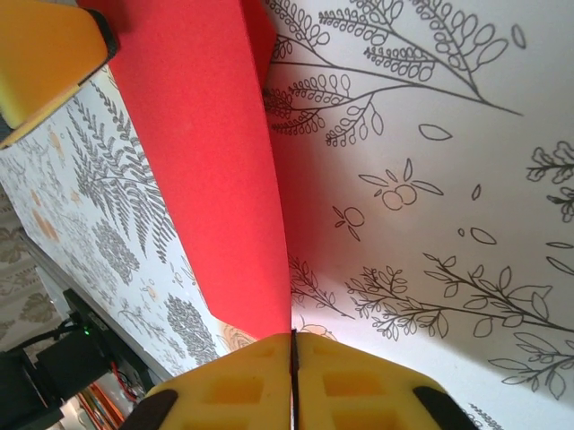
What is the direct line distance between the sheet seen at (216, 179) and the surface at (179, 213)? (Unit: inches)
1.7in
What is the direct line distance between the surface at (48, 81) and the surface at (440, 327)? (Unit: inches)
4.9in
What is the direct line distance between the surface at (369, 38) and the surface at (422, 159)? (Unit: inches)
1.1in
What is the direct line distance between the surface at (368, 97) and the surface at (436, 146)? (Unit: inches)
0.7in
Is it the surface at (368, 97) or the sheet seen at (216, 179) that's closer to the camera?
The surface at (368, 97)
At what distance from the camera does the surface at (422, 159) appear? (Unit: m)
0.073m
